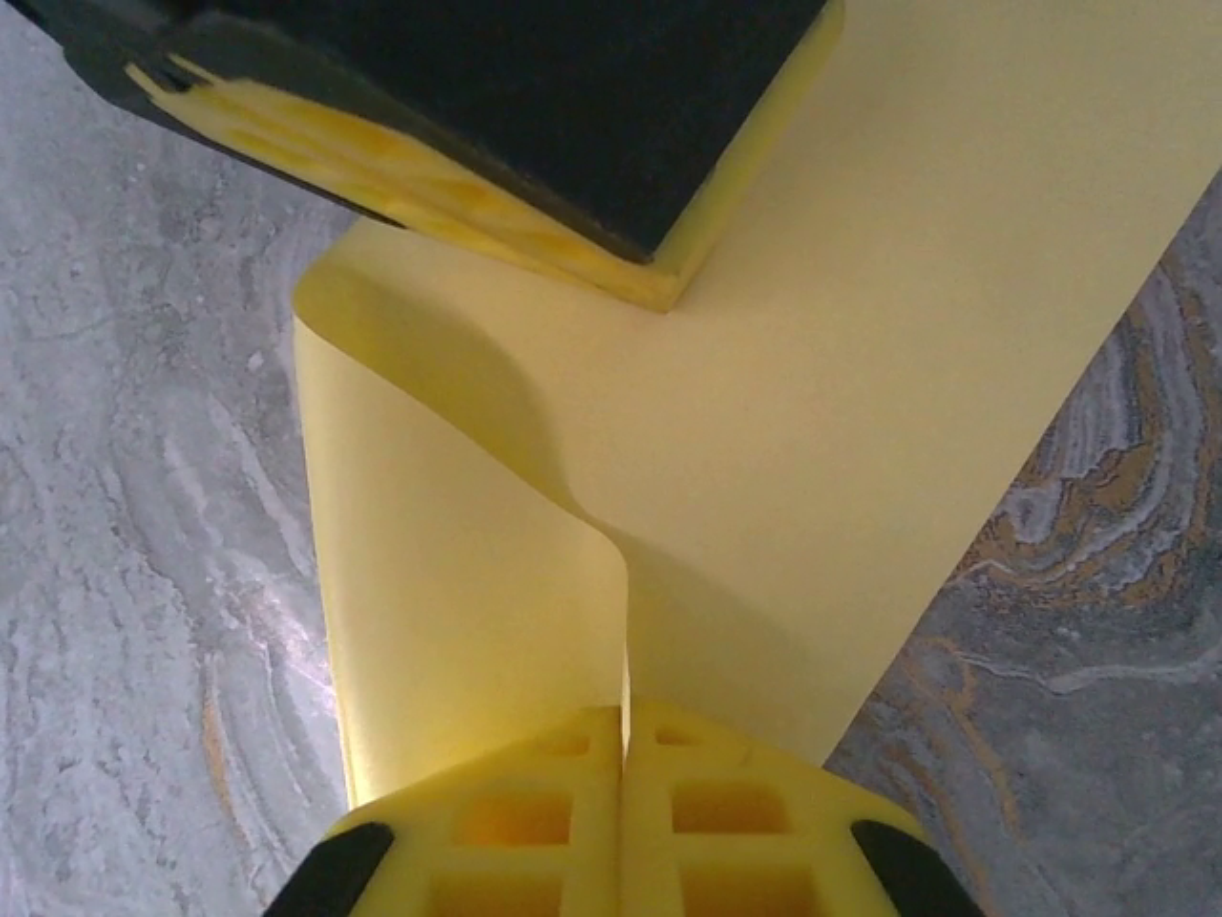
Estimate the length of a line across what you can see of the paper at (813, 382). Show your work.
Real size ~ 10.9 cm
Edge pixels: (307, 427), (1087, 359)
Apparent size = sqrt((1087 - 307)**2 + (427 - 359)**2) = 783 px
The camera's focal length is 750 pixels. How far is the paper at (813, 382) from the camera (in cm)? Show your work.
Depth = focal length * real size / apparent size = 750 * 10.9 / 783 = 10.4 cm
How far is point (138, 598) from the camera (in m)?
0.11
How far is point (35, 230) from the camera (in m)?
0.12
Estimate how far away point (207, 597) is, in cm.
11.2
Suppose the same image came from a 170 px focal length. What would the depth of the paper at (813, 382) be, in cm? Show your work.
Depth = focal length * real size / apparent size = 170 * 10.9 / 783 = 2.4 cm
